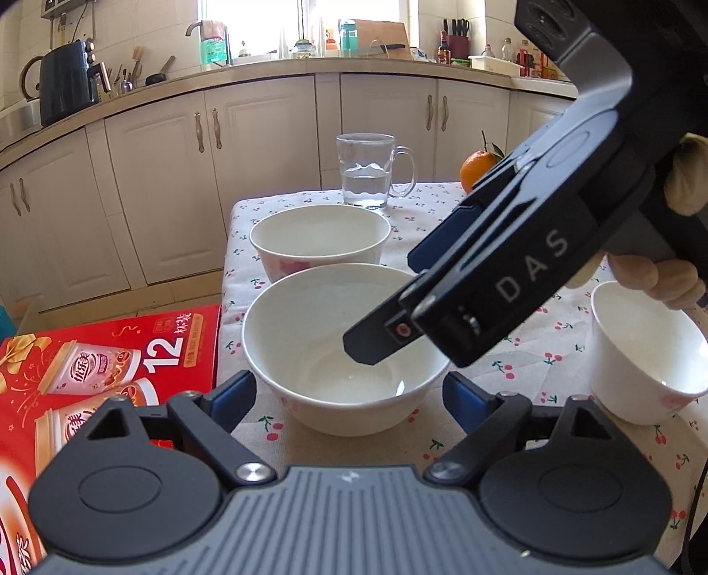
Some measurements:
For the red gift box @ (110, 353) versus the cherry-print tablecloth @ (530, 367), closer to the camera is the cherry-print tablecloth.
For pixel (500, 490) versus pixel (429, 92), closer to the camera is pixel (500, 490).
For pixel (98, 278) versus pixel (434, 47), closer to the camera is pixel (98, 278).
